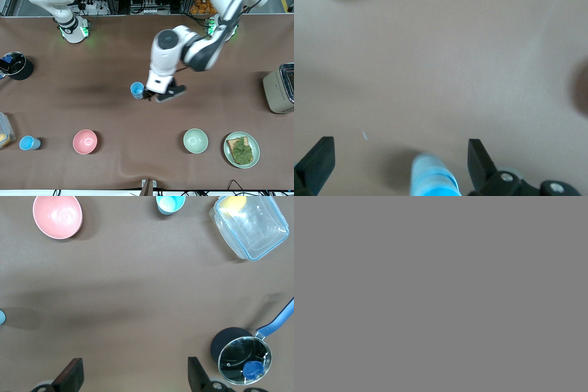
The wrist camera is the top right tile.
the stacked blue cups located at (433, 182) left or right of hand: Right
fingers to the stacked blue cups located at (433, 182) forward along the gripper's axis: 0.15 m
